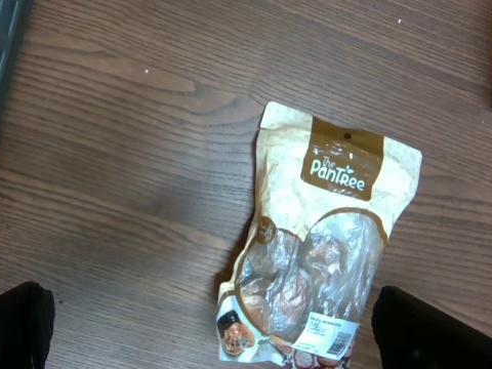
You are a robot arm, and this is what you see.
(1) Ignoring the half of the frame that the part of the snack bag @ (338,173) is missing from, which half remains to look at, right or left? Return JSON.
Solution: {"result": "right"}
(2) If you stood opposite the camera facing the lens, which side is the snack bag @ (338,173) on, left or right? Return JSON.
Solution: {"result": "left"}
